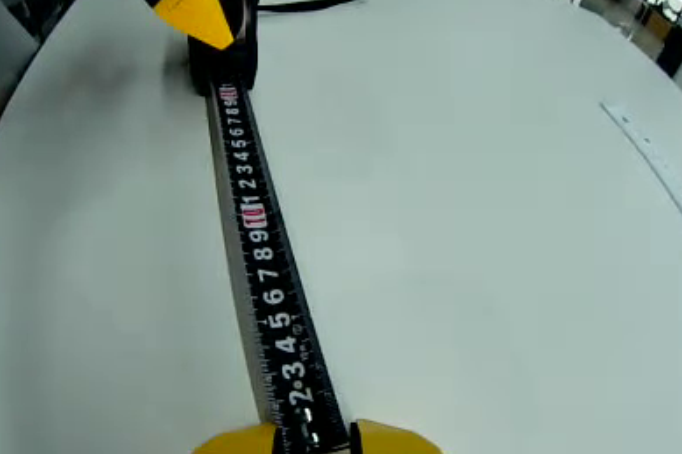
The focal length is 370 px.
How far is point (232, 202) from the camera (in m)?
0.166
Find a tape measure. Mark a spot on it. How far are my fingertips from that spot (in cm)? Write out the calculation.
Where the fingertips would meet: at (332, 418), depth ≈ 12.5 cm
Tape measure: at (291, 386), depth ≈ 11.9 cm
Forward = object depth − fingertip depth = 11.9 − 12.5 = -0.6 cm
Right of the fingertips ≈ -1.4 cm
Down from the fingertips ≈ -1.5 cm
Total distance = √(forward² + right² + down²) = √((-0.6)² + (-1.4)² + (-1.5)²) = 2.1 cm
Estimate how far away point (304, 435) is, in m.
0.111
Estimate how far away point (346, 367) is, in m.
0.143
